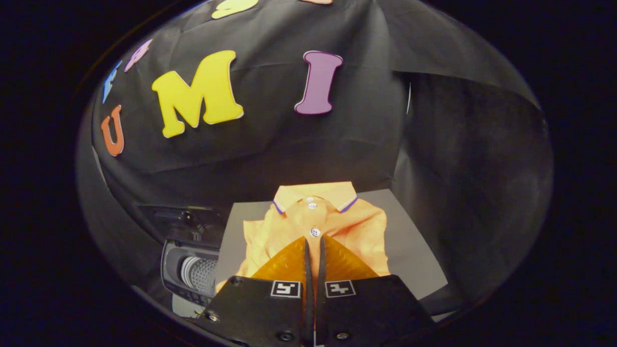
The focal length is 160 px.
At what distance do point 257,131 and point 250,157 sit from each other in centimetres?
12.6

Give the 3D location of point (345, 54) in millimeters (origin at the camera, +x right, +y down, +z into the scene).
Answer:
(124, -492, 410)

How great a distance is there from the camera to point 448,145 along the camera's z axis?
35.7 centimetres

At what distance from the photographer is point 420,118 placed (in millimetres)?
442

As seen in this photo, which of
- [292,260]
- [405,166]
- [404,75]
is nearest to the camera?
[292,260]

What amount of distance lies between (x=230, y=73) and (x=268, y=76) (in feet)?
0.45

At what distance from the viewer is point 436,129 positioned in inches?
15.25

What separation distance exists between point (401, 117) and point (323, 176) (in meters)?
0.45

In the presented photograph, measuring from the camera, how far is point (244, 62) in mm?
374

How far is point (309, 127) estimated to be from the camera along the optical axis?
0.59m

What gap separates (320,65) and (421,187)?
63.9 cm

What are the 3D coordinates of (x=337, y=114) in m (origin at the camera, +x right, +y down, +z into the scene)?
(0.107, -0.254, 0.560)

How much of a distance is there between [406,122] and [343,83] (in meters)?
0.30

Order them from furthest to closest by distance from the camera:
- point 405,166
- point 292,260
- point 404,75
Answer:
point 405,166
point 404,75
point 292,260

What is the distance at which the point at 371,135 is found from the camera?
57.5 centimetres

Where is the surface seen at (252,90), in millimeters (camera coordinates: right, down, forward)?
(-196, -322, 453)

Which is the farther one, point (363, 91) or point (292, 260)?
point (363, 91)

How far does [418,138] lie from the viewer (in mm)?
479

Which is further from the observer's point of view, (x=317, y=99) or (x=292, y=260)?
(x=317, y=99)

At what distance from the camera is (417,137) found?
1.579ft

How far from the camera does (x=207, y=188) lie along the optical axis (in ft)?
2.17

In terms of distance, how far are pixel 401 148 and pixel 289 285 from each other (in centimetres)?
67.4

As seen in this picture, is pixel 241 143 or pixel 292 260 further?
pixel 241 143
